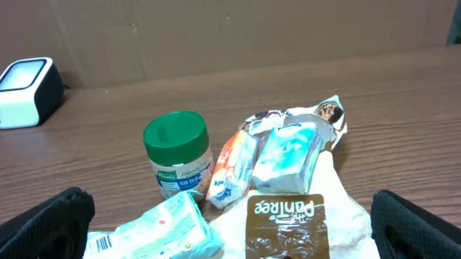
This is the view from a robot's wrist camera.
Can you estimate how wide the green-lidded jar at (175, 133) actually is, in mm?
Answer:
About 60 mm.
